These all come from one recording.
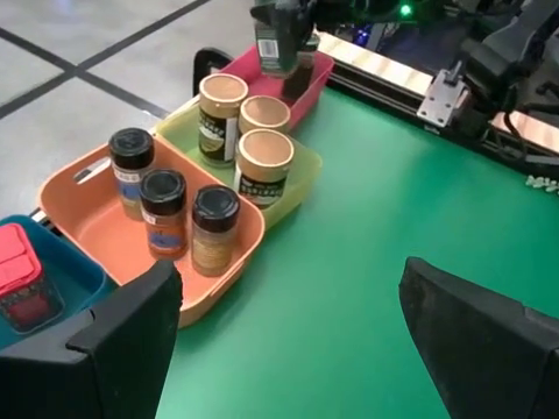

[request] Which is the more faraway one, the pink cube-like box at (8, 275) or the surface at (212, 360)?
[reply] The surface at (212, 360) is further.
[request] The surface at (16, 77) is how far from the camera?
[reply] Maybe 185.7 cm.
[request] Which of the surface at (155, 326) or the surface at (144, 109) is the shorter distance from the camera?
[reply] The surface at (155, 326) is closer.
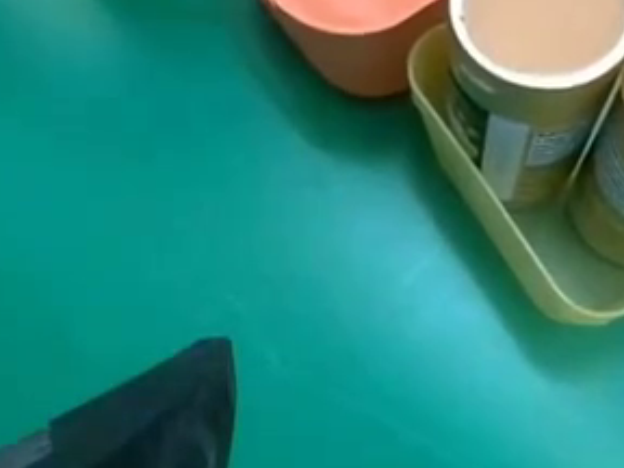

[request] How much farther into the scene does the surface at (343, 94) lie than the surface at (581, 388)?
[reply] Around 6.0 cm, I think.
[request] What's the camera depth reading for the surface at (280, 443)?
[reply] It's 29.5 cm away.
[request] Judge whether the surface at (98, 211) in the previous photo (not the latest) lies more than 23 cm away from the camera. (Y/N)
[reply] Y.
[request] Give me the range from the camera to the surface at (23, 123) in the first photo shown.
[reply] 165.9 cm from the camera.
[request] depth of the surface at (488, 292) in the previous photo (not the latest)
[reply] Close to 8.3 cm.
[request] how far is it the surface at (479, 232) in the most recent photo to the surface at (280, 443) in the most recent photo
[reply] About 12.4 cm apart.
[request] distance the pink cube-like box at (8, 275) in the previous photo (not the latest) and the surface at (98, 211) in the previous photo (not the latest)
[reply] Roughly 15.1 cm.
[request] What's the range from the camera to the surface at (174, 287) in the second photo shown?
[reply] 32.4 cm, roughly.
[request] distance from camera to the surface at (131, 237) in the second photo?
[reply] The depth is 33.5 cm.
